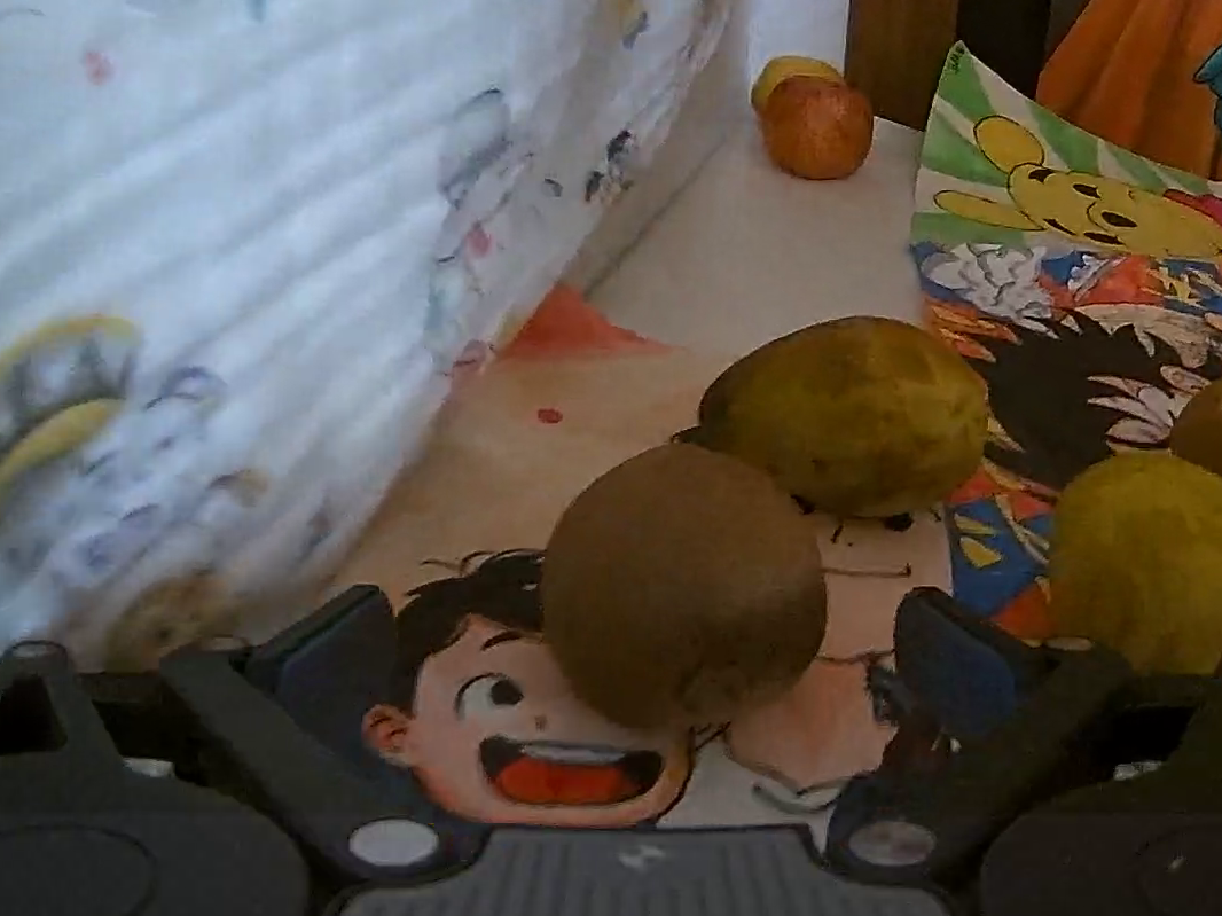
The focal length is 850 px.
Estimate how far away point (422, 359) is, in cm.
16.3
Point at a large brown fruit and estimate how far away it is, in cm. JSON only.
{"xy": [683, 589], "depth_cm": 13.7}
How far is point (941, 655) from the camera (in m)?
0.118
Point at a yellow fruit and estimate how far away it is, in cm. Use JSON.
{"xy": [862, 414], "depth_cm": 19.7}
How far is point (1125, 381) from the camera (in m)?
0.292
